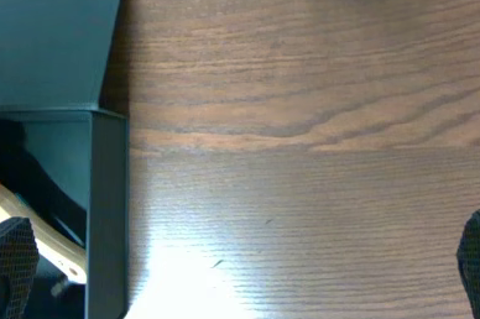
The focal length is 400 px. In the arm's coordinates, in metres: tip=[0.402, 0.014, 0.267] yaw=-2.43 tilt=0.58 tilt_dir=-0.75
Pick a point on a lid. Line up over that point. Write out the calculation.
Lid: pixel (1, 47)
Spot straight below the gripper: (244, 185)
Offset right in the picture ≈ -0.208 m
Offset up in the picture ≈ 0.117 m
Picture right, in the arm's axes = (cos(yaw), sin(yaw)) = (cos(-2.43), sin(-2.43)) = (-0.757, -0.653)
Picture up, in the arm's axes = (-sin(yaw), cos(yaw)) = (0.653, -0.757)
Move = offset right * picture right + offset up * picture up = -0.208 * (-0.757, -0.653) + 0.117 * (0.653, -0.757) = (0.234, 0.047) m
Target = tip + move = (0.402, 0.014) + (0.234, 0.047) = (0.636, 0.061) m
Length of the move = sqrt(0.234^2 + 0.047^2) = 0.239 m
Already lined up (within 0.02 m)? 0.239 >= 0.02, so no
